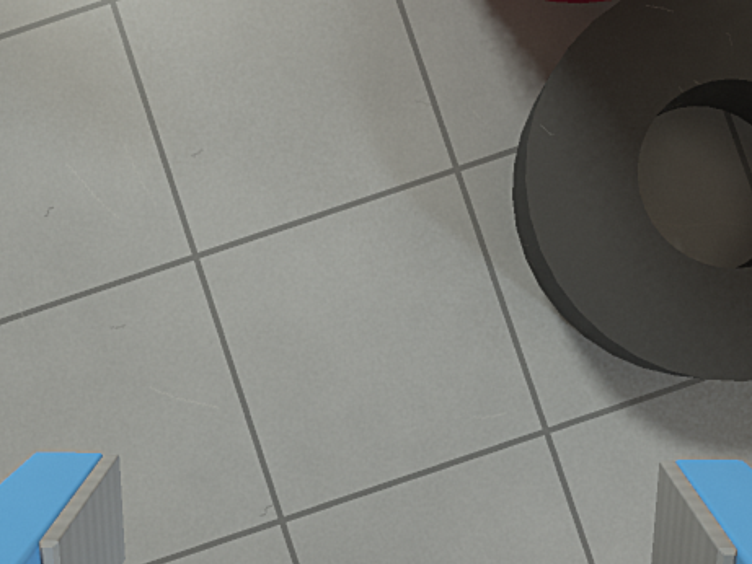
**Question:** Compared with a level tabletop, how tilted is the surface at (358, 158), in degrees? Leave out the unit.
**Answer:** 0

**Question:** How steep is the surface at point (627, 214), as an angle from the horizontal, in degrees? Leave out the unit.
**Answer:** 0

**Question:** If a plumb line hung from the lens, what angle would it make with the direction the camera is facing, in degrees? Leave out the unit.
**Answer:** 4

